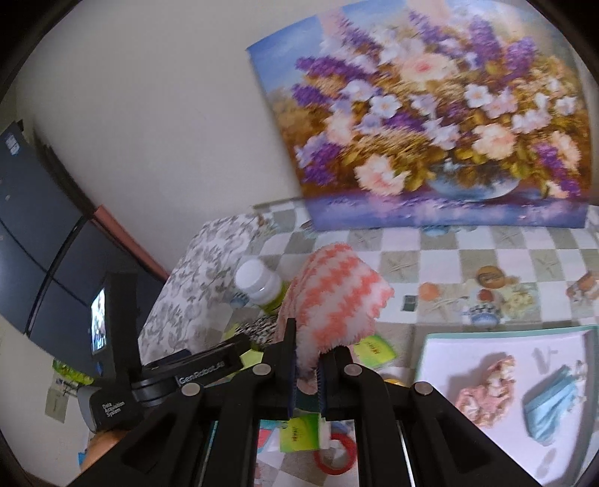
Q1. Could you estimate how far point (143, 360) is from the camera? (in millimetres) Format: JSON
A1. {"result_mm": 468}

Q2. Could you estimate how far point (367, 397) is from the camera? (in millimetres) Format: JSON
A2. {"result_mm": 62}

Q3. Could you estimate how far point (411, 259) is from the camera? (in millimetres) Format: JSON
A3. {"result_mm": 333}

Q4. Could you estimate how far point (162, 286) is from the camera? (in millimetres) Format: JSON
A4. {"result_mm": 1399}

Q5. Could you estimate how far point (255, 199) is from the camera? (in millimetres) Format: JSON
A5. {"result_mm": 604}

Q6. Could you estimate how far point (168, 218) is from the camera? (in millimetres) Format: JSON
A6. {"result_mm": 851}

